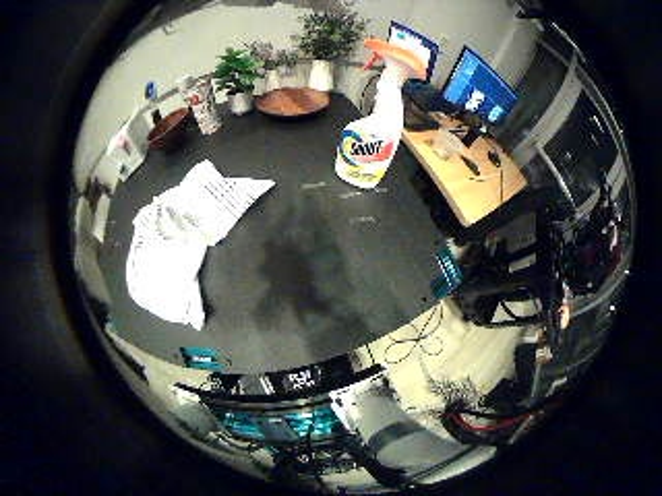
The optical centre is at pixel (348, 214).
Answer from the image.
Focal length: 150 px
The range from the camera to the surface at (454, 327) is 36.7 in.
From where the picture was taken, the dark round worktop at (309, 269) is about 9.8 in away.
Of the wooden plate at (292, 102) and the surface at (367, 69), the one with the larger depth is the surface at (367, 69).
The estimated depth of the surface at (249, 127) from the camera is 15.7 in.
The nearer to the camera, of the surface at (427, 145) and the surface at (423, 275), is the surface at (423, 275).
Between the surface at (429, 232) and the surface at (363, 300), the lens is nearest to the surface at (363, 300).
